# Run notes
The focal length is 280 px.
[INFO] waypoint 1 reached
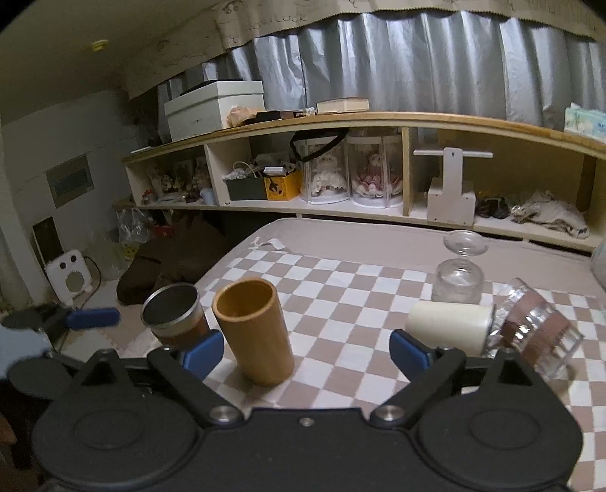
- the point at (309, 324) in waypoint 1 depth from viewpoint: 40.9 centimeters
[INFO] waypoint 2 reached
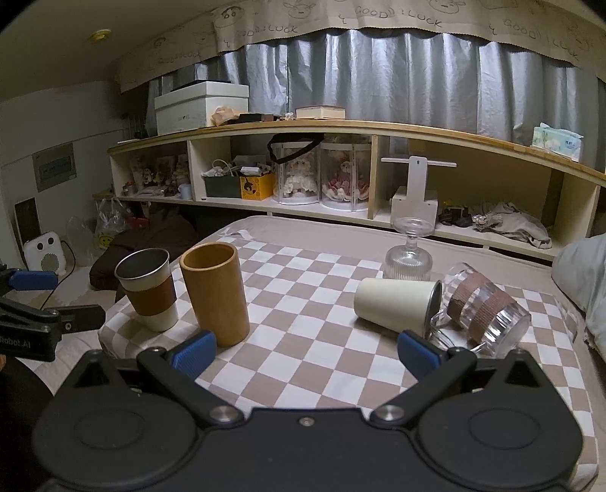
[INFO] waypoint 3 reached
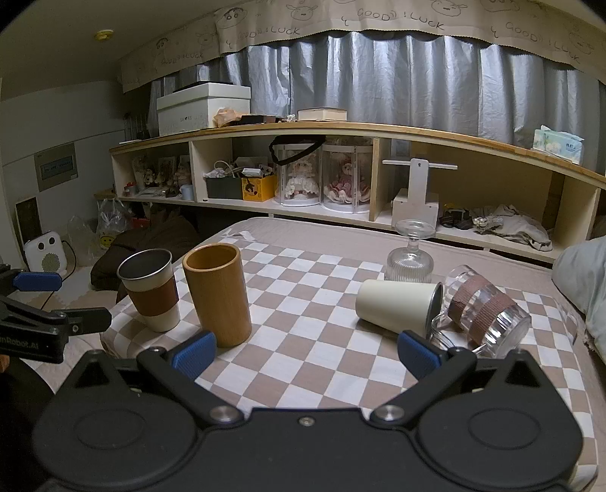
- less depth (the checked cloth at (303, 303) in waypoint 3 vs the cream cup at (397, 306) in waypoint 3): The cream cup
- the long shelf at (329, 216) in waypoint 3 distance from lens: 86.1 centimeters
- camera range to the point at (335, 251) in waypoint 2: 65.3 centimeters
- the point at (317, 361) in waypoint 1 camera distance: 35.0 centimeters
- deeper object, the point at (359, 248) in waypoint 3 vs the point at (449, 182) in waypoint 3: The point at (449, 182) in waypoint 3
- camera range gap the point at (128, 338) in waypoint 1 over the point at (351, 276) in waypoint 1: 32.7 centimeters
